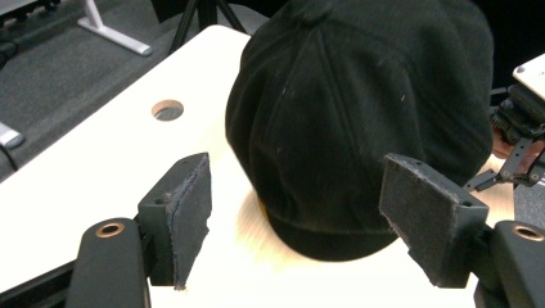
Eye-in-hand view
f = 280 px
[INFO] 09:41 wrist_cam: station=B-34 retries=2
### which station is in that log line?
B-34

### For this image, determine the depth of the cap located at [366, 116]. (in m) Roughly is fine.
0.16

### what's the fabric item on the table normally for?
Wearing on the head

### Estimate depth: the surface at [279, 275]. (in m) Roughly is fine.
0.31

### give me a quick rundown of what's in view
A dark cap sits on a pale tabletop between two black gripper fingers. The table has a round hole in it, and there's grey carpet and some stand legs in the background. Part of another mechanical device shows at the right edge.

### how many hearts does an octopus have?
Three

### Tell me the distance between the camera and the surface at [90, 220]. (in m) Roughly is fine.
0.32

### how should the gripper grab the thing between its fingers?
Gently, by pinching the fabric

